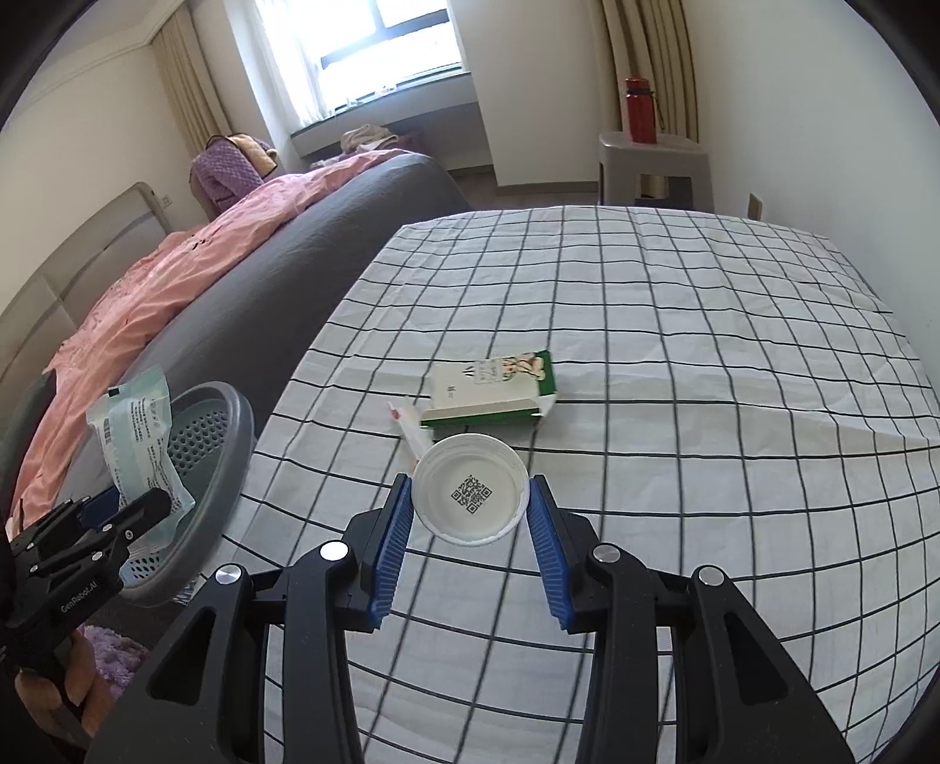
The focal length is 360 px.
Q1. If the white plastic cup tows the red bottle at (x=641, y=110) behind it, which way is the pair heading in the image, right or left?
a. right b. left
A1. b

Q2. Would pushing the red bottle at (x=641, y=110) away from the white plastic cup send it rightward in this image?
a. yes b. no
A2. a

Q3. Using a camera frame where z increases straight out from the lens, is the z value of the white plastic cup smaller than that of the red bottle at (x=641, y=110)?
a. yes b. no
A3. a

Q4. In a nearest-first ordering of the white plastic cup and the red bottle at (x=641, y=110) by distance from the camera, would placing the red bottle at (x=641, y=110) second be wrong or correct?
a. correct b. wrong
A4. a

